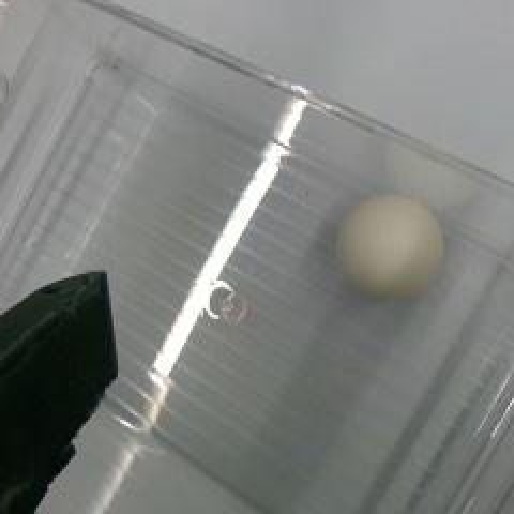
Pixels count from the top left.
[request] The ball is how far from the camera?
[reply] It's roughly 17.4 cm from the lens.
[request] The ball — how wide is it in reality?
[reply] Just about 4.0 cm.
